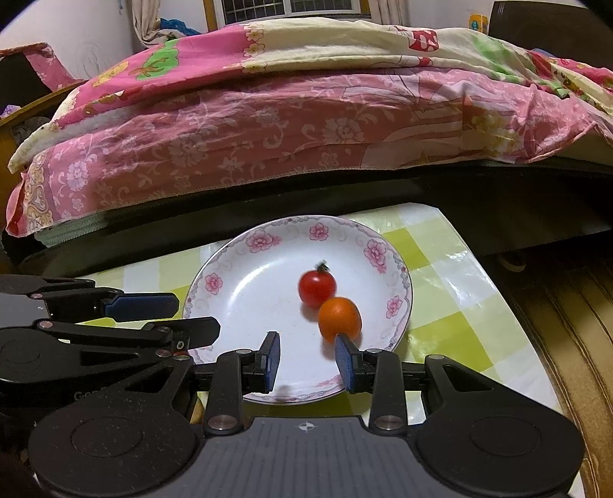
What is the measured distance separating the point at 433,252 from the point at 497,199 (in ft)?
0.578

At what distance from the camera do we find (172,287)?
28.4 centimetres

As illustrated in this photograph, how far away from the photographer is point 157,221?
29.8 centimetres

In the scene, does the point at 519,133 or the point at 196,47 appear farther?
the point at 196,47

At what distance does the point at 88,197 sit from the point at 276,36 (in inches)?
12.27

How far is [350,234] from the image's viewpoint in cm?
26.3

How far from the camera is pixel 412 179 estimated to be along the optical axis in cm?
30.0

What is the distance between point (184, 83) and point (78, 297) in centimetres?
25.4

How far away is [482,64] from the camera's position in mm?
288

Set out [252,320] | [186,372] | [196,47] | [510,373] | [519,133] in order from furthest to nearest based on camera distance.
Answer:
[196,47] > [519,133] > [252,320] > [510,373] > [186,372]

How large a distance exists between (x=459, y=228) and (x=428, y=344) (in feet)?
0.728

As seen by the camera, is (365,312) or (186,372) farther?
(365,312)

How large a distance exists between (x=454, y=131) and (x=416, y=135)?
0.049 meters

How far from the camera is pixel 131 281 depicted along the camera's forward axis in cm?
29.8

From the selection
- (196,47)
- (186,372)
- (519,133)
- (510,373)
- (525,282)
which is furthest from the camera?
(525,282)

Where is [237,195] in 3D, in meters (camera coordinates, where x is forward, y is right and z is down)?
(0.298, -0.078, -0.082)

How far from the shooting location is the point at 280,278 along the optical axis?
0.266m

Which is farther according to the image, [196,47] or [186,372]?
[196,47]

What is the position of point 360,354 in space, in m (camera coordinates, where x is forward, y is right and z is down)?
(0.109, 0.021, 0.034)

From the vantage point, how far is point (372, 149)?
0.919 ft

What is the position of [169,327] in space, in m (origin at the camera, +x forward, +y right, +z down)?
(0.138, -0.075, 0.031)

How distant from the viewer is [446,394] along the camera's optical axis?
0.065 metres

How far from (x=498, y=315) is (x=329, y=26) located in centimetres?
37.1
